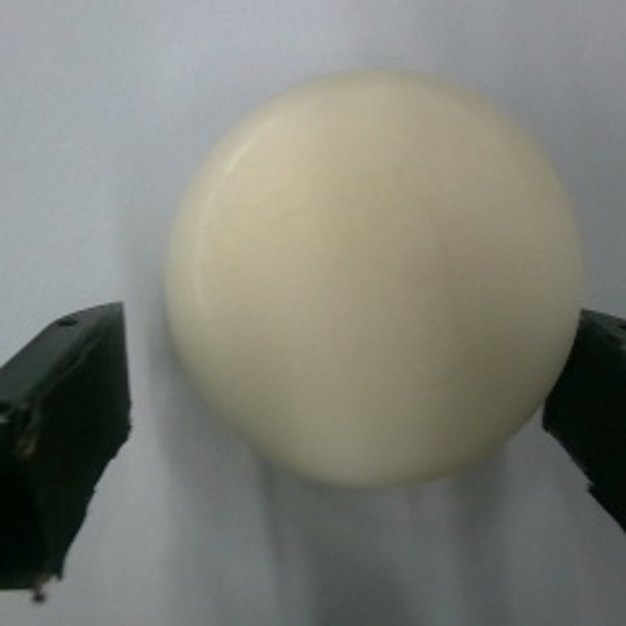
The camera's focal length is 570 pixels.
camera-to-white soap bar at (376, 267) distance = 82 mm.
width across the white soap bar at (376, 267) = 63 mm.
